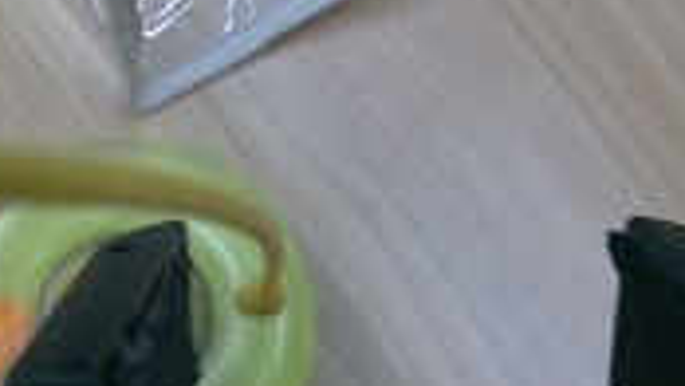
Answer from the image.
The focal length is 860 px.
If I'm looking through this camera, how far away is the spot at pixel (423, 238) (mm)? A rough figure will do. Digits only.
Answer:
266
Along the viewing direction, how far away is the spot at pixel (470, 80) (mm)? A rough figure will do. Digits only.
Answer:
286
Camera distance of the spot at pixel (415, 143) (mm)? A rough figure will do. Digits only.
Answer:
275
Tell me how far it is between the spot at pixel (415, 143) and the spot at pixel (344, 202). Report lengths in mm. A rough figure will do. Digits only.
Answer:
31
